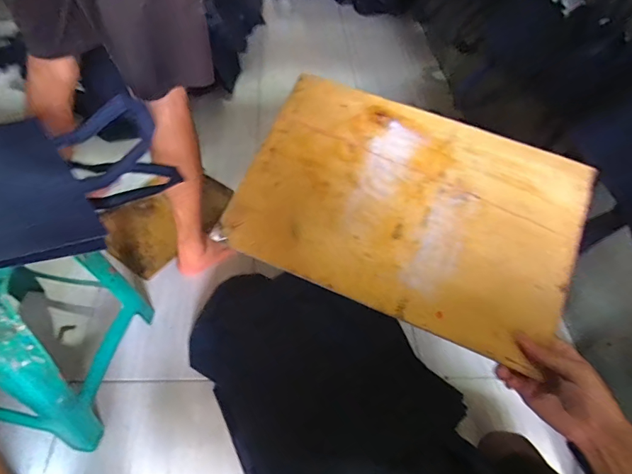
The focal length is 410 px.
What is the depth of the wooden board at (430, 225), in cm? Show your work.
Opposite edges: (258, 150), (570, 284)
Actual span ≈ 41.4 cm
Span in pixels = √((570 - 258)² + (284 - 150)²) = 340 px
Distance from the camera = focal length × actual span / span in pixels = 410 × 41.4 / 340 = 49.9 cm
